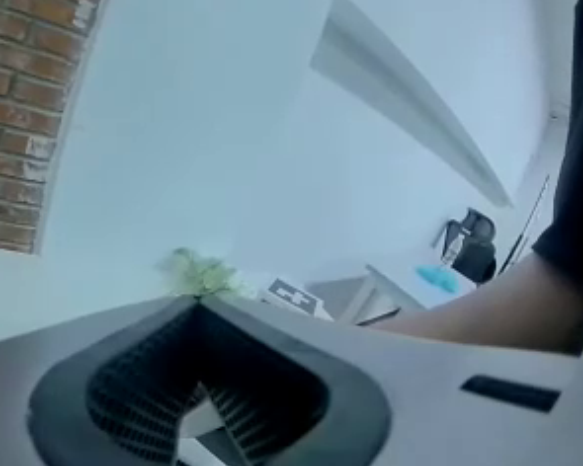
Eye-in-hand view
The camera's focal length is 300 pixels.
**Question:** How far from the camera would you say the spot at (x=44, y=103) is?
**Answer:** 41.6 cm

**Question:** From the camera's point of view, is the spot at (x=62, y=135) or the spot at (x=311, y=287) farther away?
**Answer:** The spot at (x=311, y=287)

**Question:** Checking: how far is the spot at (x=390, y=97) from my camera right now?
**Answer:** 111.9 cm

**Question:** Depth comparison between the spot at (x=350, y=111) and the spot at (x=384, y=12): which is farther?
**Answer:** The spot at (x=350, y=111)

